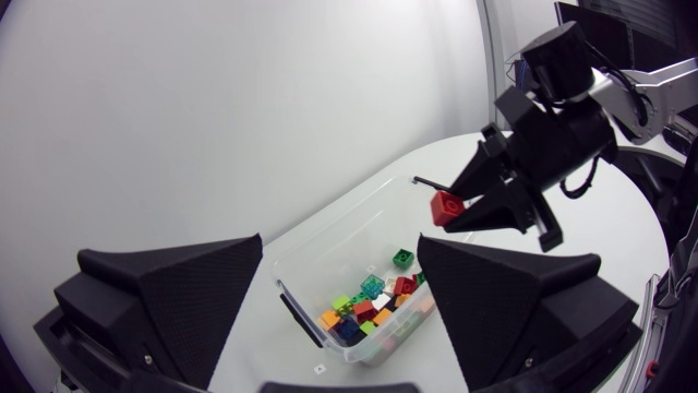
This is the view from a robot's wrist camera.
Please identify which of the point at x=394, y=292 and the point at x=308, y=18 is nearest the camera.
point at x=394, y=292
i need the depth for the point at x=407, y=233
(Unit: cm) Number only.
47.4
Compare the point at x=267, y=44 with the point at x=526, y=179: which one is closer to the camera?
point at x=526, y=179
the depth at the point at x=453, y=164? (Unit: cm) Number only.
72.5
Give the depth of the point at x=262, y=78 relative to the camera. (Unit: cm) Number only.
51.6
